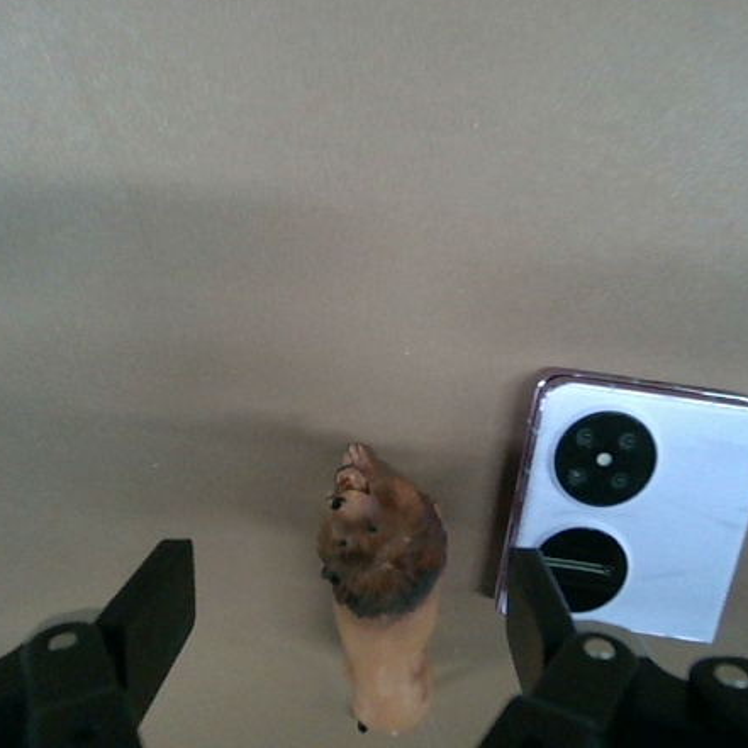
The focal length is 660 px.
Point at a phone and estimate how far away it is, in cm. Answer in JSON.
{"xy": [641, 472], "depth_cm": 20.3}
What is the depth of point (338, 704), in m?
0.244
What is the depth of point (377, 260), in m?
0.206
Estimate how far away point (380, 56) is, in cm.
19.3
